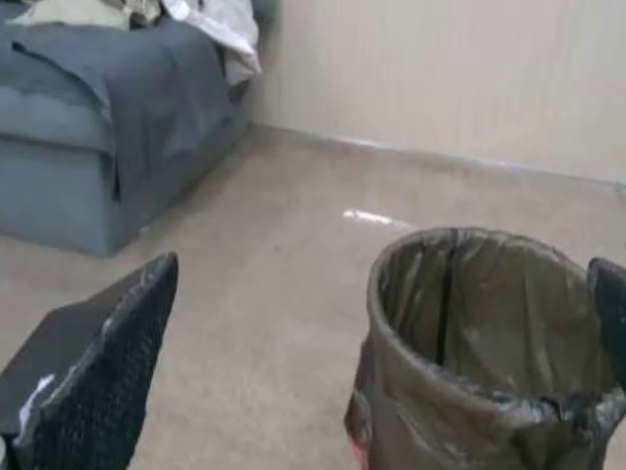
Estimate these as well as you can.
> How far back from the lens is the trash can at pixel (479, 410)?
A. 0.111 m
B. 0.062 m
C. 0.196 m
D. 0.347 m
D
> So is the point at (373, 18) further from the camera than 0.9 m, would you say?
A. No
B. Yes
B
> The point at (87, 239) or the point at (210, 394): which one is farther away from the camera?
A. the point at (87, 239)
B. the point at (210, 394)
A
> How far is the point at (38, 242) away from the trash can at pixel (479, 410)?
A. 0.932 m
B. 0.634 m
A
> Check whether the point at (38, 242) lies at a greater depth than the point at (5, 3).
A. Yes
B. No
B
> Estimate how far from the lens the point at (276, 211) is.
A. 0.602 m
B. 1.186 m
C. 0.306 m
B
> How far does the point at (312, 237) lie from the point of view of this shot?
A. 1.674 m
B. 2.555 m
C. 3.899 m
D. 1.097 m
D
